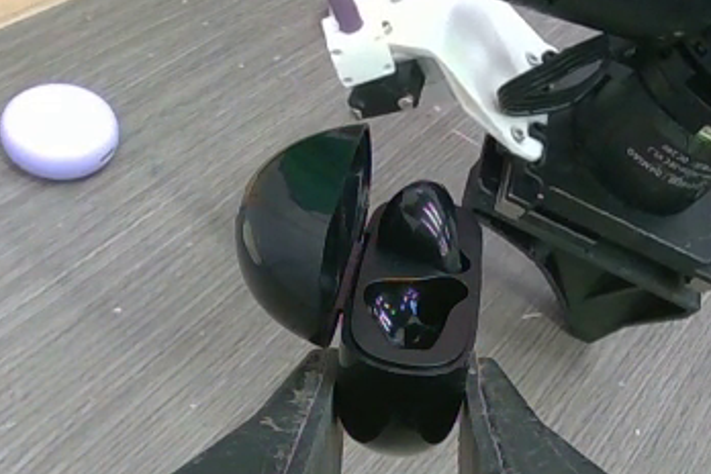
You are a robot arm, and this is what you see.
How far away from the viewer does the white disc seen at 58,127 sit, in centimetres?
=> It's roughly 34.7 centimetres from the lens.
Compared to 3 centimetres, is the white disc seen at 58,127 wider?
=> yes
